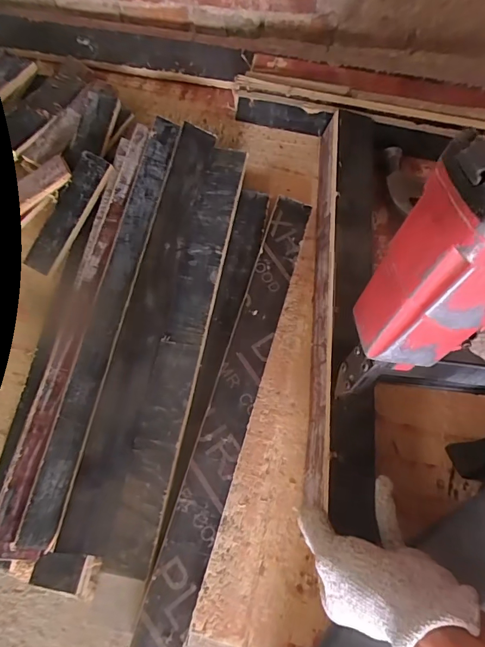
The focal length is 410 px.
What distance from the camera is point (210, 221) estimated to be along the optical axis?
50.6cm

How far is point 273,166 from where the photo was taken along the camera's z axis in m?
0.572

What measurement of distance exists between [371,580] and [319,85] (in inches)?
22.77

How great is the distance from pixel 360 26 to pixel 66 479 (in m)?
0.754

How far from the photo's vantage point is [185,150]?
51.0 centimetres

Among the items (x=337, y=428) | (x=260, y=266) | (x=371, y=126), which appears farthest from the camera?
(x=371, y=126)

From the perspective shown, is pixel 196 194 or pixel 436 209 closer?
pixel 436 209

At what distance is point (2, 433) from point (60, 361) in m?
0.121

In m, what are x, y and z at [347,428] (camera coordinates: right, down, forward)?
(0.103, 0.103, 0.397)

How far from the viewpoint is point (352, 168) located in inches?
19.71

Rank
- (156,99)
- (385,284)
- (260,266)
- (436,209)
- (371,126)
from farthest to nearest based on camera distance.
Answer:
(156,99) → (371,126) → (260,266) → (385,284) → (436,209)

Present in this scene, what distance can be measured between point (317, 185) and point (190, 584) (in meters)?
0.493

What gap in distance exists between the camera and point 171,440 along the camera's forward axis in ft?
1.385

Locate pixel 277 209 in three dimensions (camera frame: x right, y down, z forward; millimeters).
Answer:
(43, -143, 510)

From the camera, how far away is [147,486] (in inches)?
15.99

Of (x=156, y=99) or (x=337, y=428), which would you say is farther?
(x=156, y=99)

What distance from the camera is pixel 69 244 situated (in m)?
0.511

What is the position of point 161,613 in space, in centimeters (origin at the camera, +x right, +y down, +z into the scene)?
(-7.4, 26.5, 37.1)

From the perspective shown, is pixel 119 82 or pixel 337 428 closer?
pixel 337 428

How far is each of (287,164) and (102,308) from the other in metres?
0.327

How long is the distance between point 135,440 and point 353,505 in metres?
0.221

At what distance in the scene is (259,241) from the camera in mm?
512

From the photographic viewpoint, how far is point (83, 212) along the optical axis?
0.509 metres
